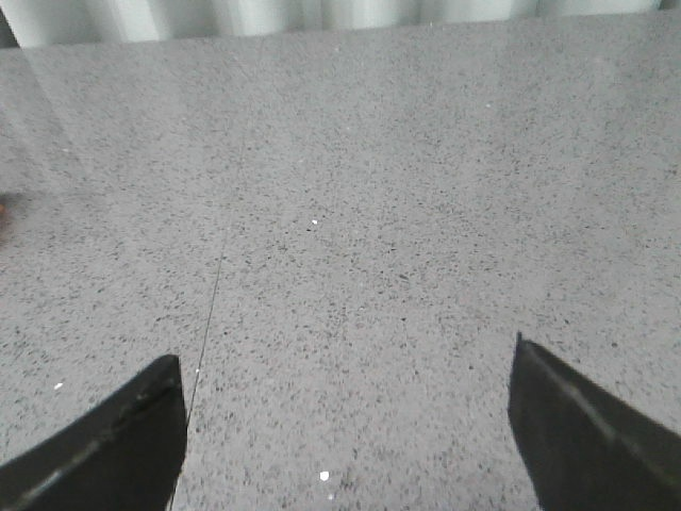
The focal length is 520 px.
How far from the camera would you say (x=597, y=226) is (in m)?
0.363

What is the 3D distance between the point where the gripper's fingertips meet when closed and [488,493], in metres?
0.172

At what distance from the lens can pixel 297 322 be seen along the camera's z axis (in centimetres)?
32.1

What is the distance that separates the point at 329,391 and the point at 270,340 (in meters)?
0.049

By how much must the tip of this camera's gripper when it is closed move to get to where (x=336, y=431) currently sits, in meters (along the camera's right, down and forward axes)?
(-0.003, 0.066, 0.156)

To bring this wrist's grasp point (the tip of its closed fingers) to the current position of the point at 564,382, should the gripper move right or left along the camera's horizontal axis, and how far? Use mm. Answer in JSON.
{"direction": "right", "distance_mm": 37}

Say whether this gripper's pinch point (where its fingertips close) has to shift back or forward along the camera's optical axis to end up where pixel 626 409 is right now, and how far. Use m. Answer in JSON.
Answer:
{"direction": "back", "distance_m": 0.032}

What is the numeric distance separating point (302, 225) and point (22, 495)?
0.315 m

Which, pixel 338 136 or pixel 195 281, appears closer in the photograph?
pixel 195 281

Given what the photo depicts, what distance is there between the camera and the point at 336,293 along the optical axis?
334 mm

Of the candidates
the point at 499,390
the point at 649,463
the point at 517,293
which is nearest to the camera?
the point at 649,463

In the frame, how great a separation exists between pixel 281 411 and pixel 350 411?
37 millimetres

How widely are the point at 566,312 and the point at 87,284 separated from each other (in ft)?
1.000

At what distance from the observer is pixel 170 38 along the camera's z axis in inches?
23.27

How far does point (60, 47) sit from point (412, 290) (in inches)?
19.86

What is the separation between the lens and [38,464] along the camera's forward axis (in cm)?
7.4

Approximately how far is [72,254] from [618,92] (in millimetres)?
472

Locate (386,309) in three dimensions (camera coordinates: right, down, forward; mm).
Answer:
(31, 41, 324)

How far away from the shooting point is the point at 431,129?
0.450 metres

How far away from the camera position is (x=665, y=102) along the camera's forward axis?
459mm

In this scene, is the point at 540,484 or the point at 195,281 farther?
the point at 195,281

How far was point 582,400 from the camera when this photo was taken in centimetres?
8.6

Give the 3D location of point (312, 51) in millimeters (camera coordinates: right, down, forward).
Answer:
(-26, -201, 554)

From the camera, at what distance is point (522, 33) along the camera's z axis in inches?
21.90

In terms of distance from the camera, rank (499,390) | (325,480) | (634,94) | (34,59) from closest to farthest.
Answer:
(325,480)
(499,390)
(634,94)
(34,59)

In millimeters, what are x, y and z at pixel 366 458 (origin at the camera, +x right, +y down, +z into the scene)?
(15, 107, 262)
